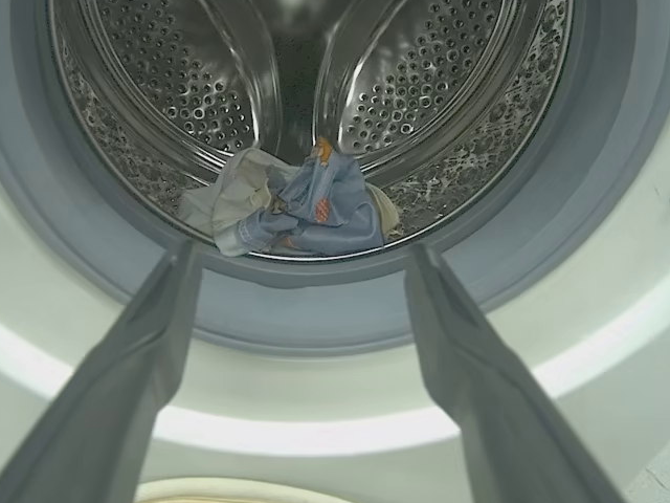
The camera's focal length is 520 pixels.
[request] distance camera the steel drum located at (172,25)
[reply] ~516 mm.
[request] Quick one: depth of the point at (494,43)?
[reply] ~555 mm.
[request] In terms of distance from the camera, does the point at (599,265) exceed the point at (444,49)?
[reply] No.
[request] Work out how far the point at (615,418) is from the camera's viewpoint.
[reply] ~380 mm.
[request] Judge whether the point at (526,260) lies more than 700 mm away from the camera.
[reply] No.
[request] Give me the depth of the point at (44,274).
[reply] ~288 mm.
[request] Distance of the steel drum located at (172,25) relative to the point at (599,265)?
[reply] ~457 mm.
